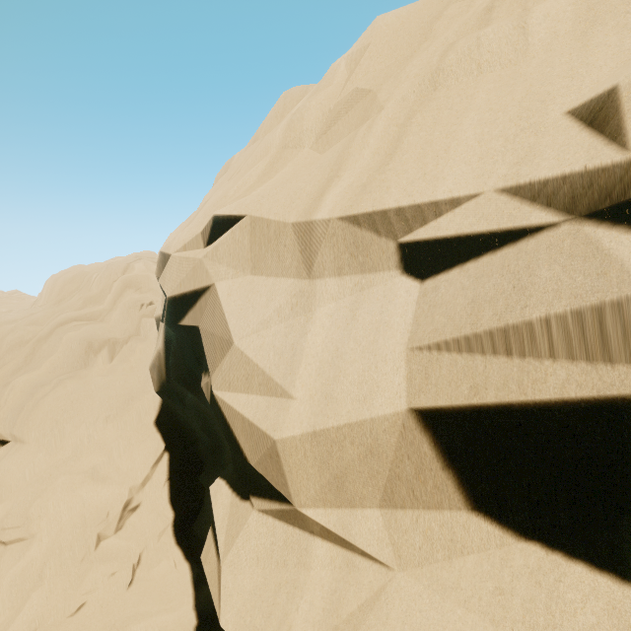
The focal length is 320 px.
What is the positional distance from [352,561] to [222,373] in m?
2.01

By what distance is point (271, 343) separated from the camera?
291cm

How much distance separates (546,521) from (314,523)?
160 cm

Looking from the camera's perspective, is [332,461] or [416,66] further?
[416,66]

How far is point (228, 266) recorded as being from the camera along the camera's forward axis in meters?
3.75

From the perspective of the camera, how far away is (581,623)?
1495 millimetres

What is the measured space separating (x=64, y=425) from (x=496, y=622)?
40.5 feet

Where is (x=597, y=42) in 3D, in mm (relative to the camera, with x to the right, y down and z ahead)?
(1950, -1882, 2178)

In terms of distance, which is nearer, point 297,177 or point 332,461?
point 332,461

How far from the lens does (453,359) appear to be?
1899mm

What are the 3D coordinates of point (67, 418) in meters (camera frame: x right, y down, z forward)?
(-7.93, 3.29, 10.09)

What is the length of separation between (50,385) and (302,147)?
11766 millimetres

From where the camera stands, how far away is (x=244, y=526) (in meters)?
3.02

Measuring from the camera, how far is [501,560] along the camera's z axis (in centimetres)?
183

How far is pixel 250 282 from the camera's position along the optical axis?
3.45 meters

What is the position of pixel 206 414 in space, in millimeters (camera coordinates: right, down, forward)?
(-2738, 2490, 7930)

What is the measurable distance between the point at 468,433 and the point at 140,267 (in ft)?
52.3

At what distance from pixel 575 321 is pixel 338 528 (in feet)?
6.99

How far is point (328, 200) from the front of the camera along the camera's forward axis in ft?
9.36

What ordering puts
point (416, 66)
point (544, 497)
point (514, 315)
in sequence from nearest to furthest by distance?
1. point (514, 315)
2. point (544, 497)
3. point (416, 66)

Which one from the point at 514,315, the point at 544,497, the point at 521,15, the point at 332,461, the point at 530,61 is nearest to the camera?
the point at 514,315

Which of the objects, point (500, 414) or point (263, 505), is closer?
point (500, 414)

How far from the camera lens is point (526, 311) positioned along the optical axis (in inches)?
62.8
